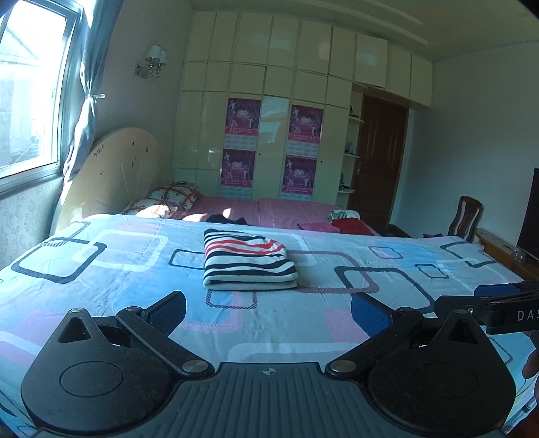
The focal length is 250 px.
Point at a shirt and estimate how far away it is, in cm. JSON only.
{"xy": [248, 261], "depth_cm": 61.5}
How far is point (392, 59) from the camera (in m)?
2.558
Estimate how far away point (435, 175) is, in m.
2.869
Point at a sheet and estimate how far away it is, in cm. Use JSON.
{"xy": [101, 269], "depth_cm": 56.2}
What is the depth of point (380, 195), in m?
3.702
